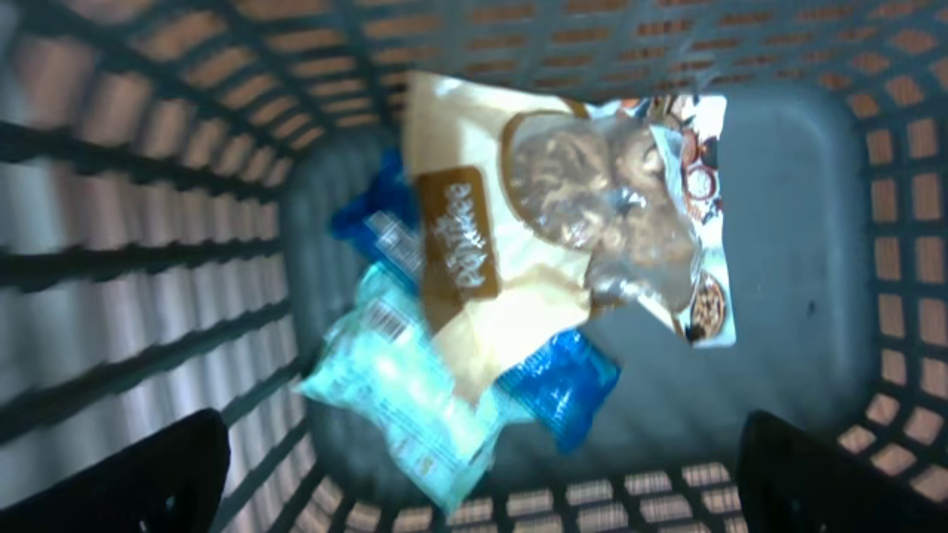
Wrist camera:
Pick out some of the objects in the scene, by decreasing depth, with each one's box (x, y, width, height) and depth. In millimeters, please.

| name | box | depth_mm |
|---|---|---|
| light blue plastic packet | [295, 264, 237, 248] | 271 |
| white printed snack bag | [403, 73, 327, 331] | 235 |
| beige snack bag | [403, 73, 188, 330] | 233 |
| black plastic basket | [0, 0, 948, 532] | 179 |

